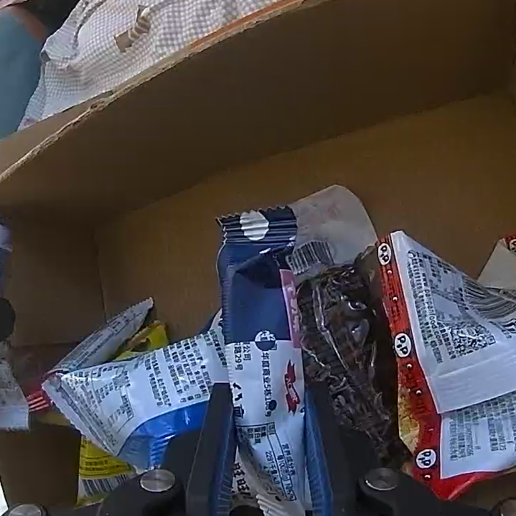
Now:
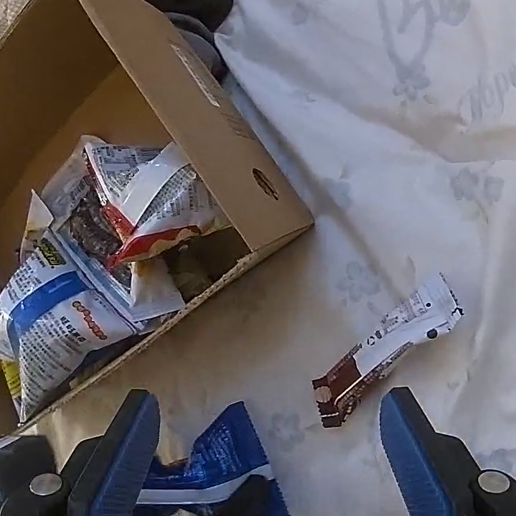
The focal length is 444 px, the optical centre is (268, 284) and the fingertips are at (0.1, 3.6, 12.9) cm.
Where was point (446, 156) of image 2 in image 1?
out of view
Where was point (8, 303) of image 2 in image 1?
[148, 399]
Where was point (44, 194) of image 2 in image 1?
[235, 234]
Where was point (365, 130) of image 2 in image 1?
out of view
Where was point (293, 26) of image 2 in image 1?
out of view
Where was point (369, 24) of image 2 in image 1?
out of view
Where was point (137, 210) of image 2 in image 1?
[459, 399]
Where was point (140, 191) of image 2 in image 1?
[481, 374]
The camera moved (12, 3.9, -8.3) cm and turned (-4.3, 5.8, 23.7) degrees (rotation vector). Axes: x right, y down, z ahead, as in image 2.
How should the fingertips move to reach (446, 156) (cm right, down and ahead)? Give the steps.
In image 1: out of view, so can't triangulate
Estimated depth ≈ 19.7 cm
Right of the camera ≈ 8.6 cm
Down from the camera ≈ -6.2 cm
From the fingertips = (right, down, depth) - fingertips = (8.6, -6.2, 19.7) - (0.1, 3.6, 12.9) = (8.5, -9.8, 6.8) cm
Would closing now pinch that exact spot? no
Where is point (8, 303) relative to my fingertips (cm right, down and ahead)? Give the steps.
In image 1: (148, 399)
Lens distortion: too large to triangulate
Estimated depth ≈ 24.3 cm
Right of the camera ≈ -16.3 cm
Down from the camera ≈ 1.2 cm
From the fingertips = (right, down, depth) - fingertips = (-16.3, 1.2, 24.3) - (0.1, 3.6, 12.9) = (-16.4, -2.4, 11.4) cm
Would closing now pinch that exact spot? no
